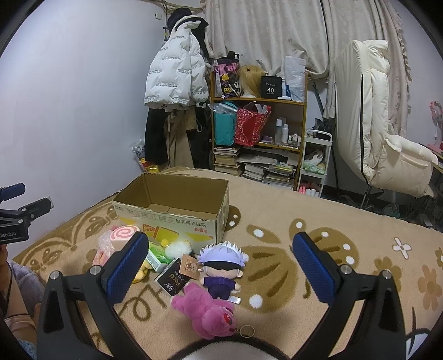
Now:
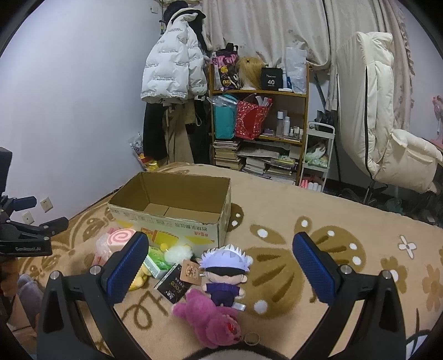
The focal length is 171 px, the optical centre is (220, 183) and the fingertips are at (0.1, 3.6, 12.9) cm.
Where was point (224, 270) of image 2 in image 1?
[221, 264]
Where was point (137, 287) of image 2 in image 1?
[137, 280]
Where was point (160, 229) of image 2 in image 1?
[162, 226]
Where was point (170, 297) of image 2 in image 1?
[170, 289]
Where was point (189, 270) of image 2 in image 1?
[188, 265]
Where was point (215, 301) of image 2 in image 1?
[212, 294]
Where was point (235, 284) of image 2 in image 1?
[231, 278]
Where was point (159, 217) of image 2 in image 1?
[162, 213]
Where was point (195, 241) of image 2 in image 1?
[194, 237]
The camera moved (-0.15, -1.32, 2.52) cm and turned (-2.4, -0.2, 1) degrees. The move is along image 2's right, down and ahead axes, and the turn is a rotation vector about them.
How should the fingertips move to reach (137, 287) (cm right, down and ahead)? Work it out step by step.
Same point in image 1: (137, 280)
Lens distortion: too large to triangulate
Estimated depth: about 24.5 cm
Right of the camera: about -15.4 cm
Down from the camera: about 19.2 cm
From the fingertips = (right, down, depth) - fingertips = (-15.4, 19.2, 24.5) - (0.1, 3.6, 12.9) = (-15.5, 15.6, 11.6) cm
Is that point where the fingertips would close? no
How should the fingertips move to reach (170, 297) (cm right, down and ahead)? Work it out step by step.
Same point in image 1: (170, 289)
Lens distortion: too large to triangulate
Estimated depth: about 22.9 cm
Right of the camera: about -8.3 cm
Down from the camera: about 18.8 cm
From the fingertips = (right, down, depth) - fingertips = (-8.3, 18.8, 22.9) - (0.1, 3.6, 12.9) = (-8.4, 15.2, 10.0) cm
Is that point where the fingertips would close? no
